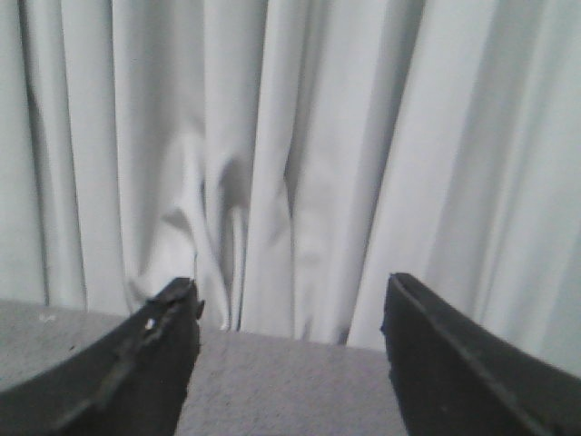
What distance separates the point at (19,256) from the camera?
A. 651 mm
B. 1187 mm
A
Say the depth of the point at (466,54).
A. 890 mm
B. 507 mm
B
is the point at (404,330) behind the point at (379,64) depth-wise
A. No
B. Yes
A
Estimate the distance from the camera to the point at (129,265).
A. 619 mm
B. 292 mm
A
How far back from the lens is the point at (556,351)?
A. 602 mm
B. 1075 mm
A
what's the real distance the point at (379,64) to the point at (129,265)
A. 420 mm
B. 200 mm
A
